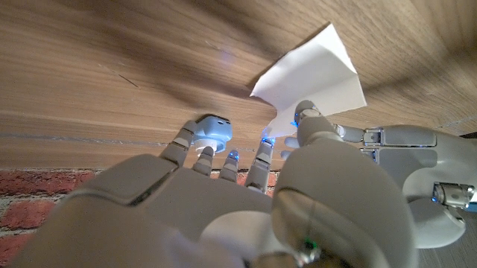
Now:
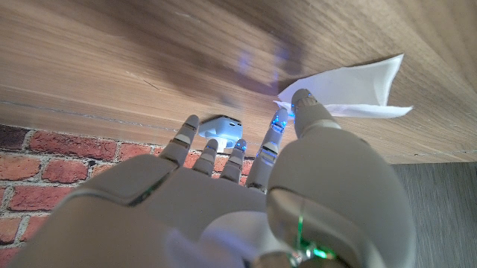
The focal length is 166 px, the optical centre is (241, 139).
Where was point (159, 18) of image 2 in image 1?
out of view
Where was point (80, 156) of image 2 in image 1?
[51, 193]
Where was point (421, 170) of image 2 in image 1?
hidden
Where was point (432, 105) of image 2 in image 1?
[410, 70]
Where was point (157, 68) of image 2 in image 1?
[133, 54]
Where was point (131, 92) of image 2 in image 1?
[106, 95]
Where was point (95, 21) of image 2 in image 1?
out of view
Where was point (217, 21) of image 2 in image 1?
out of view
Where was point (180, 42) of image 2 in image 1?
[157, 13]
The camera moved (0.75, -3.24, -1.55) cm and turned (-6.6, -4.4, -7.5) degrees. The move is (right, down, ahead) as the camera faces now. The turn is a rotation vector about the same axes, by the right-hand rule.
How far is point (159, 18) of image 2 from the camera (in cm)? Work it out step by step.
Same point in image 1: out of view, so can't triangulate
Estimated depth ~ 10.4 cm
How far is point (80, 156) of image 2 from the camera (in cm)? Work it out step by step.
Same point in image 1: (51, 193)
Lens distortion: small
With the camera's turn undone = (51, 193) rotated by (6.6, 4.4, 7.5) degrees = (78, 148)
Disparity in y = 148 - 156 = -8 px, too small to triangulate
Estimated depth ~ 49.2 cm
